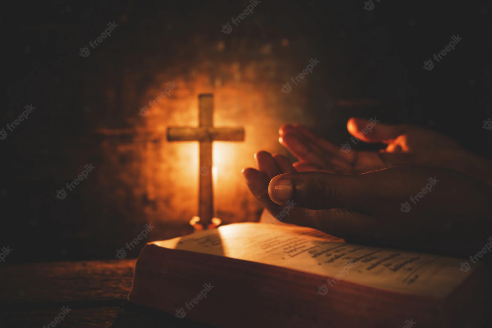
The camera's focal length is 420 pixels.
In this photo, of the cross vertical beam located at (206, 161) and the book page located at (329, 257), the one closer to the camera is the book page.
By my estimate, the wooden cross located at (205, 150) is 0.520 metres from the camera.
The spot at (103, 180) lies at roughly 0.540 metres from the camera.
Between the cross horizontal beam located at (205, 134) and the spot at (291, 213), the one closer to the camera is the spot at (291, 213).
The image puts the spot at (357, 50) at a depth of 0.555 metres.
